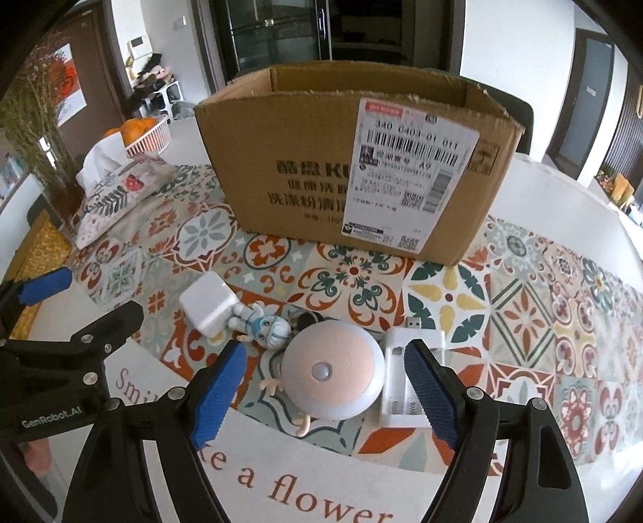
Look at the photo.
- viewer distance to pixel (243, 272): 9 inches
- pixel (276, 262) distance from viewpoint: 9 inches
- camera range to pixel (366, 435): 6 inches
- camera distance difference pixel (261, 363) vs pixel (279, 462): 2 inches
